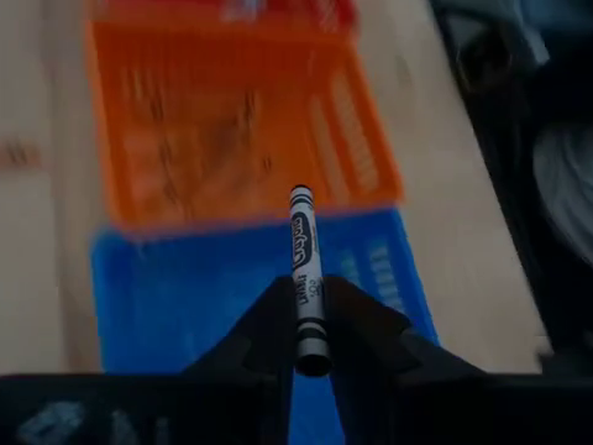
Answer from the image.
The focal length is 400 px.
* **the spot at <534, 310> camera distance:** 32.2 centimetres
* **the spot at <155, 354> camera distance:** 19.3 centimetres
* **the spot at <224, 360> camera distance:** 6.0 centimetres
* **the spot at <412, 355> camera distance:** 6.4 centimetres
* **the spot at <292, 101> camera distance:** 27.7 centimetres
* **the spot at <341, 179> camera distance:** 25.5 centimetres
* **depth of the spot at <454, 174>:** 33.4 centimetres
